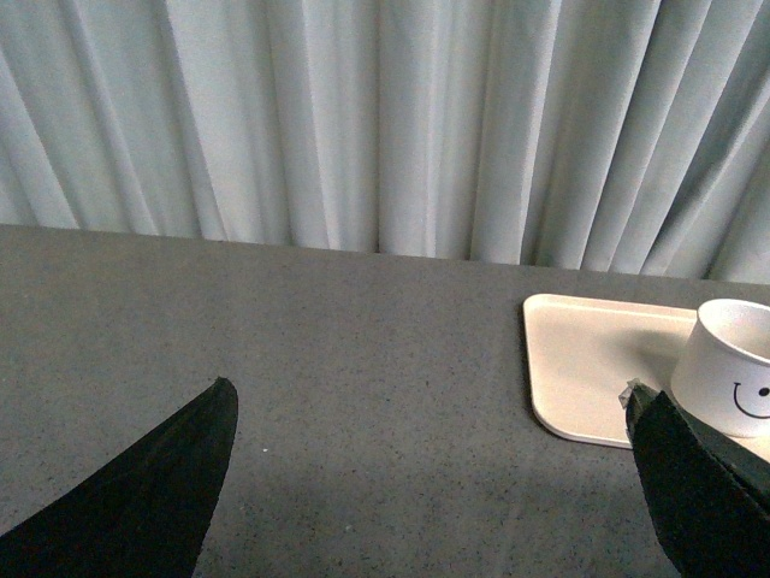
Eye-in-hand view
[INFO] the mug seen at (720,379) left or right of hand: Right
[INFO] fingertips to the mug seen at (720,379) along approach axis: 20.9 centimetres
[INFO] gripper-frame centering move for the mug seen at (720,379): 25.1 centimetres right; 17.1 centimetres down
